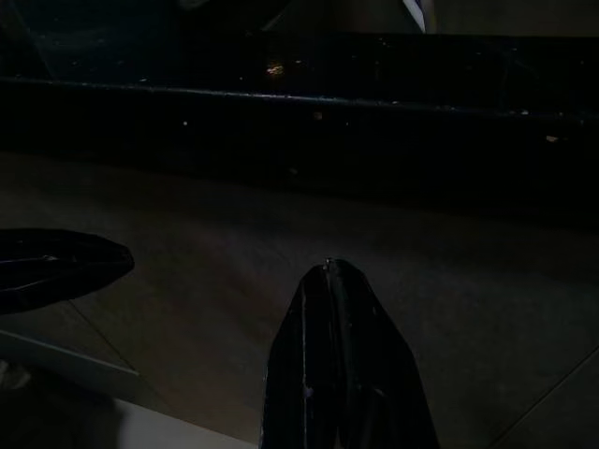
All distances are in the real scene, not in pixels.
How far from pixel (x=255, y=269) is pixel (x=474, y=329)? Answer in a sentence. Between pixel (x=474, y=329) and pixel (x=255, y=269), the distance is 5.9 inches.
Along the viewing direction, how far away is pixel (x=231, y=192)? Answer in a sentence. Looking through the camera, pixel (x=231, y=192) is about 8.3 inches away.
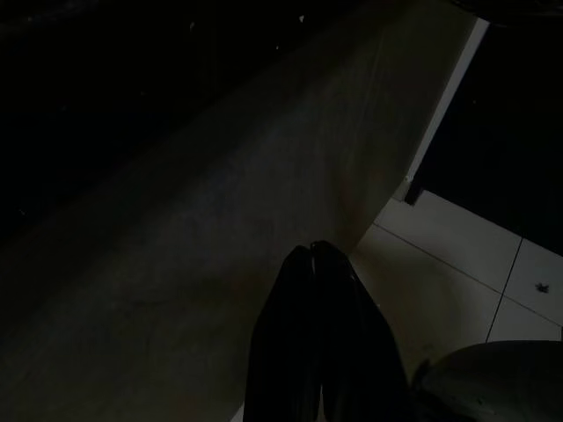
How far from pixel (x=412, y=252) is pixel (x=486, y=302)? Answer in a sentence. Between pixel (x=486, y=302) and pixel (x=412, y=252), the distance is 8.7 inches.
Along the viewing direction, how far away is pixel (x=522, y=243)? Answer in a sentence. Looking through the camera, pixel (x=522, y=243) is about 42.0 inches away.
